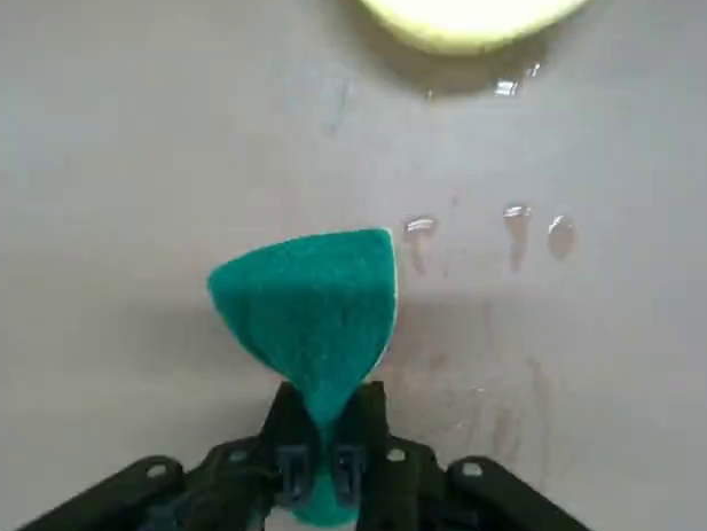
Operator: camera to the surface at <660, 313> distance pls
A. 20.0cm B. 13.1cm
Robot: A.
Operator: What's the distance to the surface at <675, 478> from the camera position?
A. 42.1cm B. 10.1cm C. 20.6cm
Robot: C.
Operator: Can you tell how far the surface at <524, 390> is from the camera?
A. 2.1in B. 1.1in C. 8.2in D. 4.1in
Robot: C.
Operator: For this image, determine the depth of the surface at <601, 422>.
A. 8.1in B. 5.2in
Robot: A.
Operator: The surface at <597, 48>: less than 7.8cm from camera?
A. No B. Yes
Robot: A.
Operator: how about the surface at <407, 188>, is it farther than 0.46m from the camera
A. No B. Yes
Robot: A.
